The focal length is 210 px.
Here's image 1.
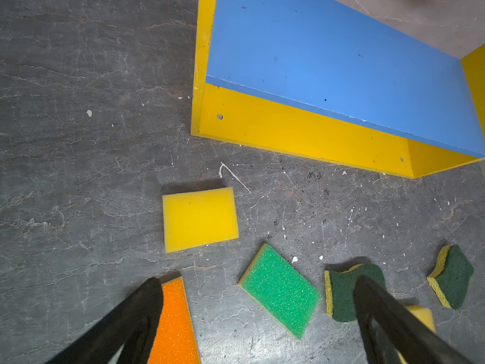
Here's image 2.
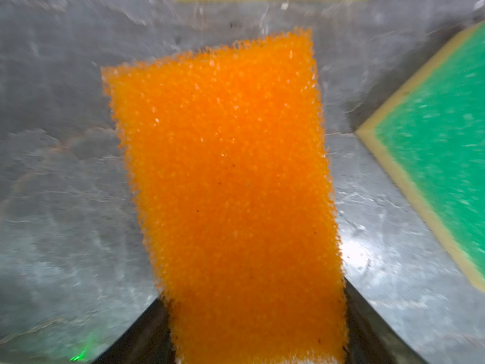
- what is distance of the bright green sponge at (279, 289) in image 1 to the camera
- Approximately 30.9 centimeters.
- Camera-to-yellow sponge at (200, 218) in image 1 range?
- Approximately 29.5 centimeters.
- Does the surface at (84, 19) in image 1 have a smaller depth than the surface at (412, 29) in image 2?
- No.
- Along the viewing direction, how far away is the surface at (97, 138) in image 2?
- Approximately 11.8 centimeters.
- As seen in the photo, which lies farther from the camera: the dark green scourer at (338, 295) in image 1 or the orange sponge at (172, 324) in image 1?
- The dark green scourer.
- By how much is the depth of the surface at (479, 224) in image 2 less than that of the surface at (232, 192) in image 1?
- 25.6 centimeters.
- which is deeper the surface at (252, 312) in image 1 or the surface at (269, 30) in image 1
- The surface at (252, 312) in image 1.
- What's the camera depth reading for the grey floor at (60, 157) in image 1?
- Approximately 29.9 centimeters.
